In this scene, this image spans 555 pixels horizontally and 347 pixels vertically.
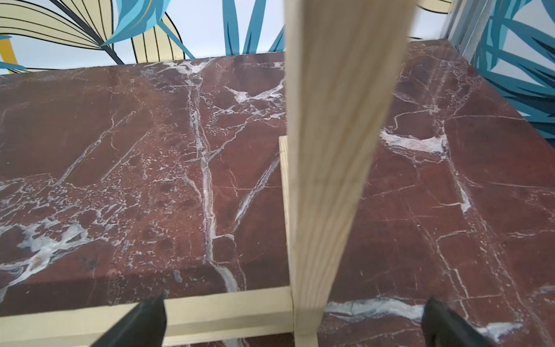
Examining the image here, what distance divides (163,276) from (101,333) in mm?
44

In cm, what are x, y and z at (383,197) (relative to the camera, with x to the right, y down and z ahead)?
(9.2, 1.9, 22.5)

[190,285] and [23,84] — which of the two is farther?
[23,84]

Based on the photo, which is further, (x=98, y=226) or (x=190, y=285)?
(x=98, y=226)

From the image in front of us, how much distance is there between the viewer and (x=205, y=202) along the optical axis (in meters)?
0.235

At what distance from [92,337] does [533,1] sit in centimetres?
51.8

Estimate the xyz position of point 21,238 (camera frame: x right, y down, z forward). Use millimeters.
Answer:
(-206, 48, 226)

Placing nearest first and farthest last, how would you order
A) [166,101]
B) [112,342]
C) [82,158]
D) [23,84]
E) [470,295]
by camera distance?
[112,342] → [470,295] → [82,158] → [166,101] → [23,84]

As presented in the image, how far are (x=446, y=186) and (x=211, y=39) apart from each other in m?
0.367

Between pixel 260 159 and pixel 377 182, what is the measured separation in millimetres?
111

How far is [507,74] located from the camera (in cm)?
34.2

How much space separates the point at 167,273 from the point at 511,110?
0.373 meters

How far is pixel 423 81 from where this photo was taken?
1.048ft

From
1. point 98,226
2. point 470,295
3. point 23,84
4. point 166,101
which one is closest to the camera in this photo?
point 470,295

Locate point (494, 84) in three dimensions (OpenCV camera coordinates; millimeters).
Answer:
(314, -120, 363)

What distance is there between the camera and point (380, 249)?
198 millimetres

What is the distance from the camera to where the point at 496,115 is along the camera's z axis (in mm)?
275

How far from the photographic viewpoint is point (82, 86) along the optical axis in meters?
0.359

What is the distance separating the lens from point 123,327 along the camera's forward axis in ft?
0.269

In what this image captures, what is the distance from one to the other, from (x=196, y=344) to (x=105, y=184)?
6.45 inches

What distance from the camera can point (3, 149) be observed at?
0.293 meters

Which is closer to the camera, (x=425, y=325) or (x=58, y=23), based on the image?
(x=425, y=325)

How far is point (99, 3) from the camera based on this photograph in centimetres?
36.3
